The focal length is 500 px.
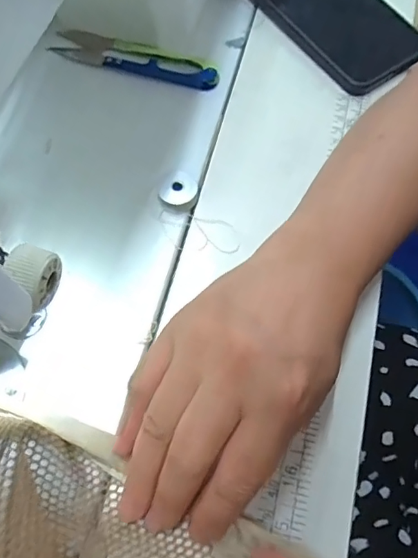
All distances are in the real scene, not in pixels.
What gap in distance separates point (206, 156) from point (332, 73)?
0.116 metres

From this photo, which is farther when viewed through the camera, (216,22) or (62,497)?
(216,22)

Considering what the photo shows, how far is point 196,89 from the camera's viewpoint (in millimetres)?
346

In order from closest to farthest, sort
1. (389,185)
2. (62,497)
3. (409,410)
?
(62,497) → (389,185) → (409,410)

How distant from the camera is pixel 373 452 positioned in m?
0.416

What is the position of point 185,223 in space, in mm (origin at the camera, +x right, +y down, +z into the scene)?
(-14, -34, 305)

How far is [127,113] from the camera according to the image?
1.102 ft

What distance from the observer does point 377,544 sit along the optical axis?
1.227 ft

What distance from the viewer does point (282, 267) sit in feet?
0.810

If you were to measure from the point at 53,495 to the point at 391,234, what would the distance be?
0.694 ft

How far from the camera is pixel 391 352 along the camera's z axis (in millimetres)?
432

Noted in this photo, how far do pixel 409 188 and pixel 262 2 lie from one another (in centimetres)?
20.1

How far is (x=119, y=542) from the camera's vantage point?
0.230m

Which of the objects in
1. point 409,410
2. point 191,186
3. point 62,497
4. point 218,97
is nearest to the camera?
point 62,497

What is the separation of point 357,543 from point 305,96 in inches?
13.17

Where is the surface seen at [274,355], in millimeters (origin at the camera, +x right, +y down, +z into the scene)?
(27, 31, 201)

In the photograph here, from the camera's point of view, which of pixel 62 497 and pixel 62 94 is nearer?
pixel 62 497

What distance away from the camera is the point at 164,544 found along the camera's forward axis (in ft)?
0.771

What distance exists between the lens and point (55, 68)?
1.159 feet

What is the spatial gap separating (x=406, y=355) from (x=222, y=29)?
0.307 meters

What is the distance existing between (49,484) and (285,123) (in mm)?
261

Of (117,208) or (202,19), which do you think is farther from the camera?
(202,19)

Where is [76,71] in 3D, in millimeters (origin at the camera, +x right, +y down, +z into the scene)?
(-92, -146, 351)
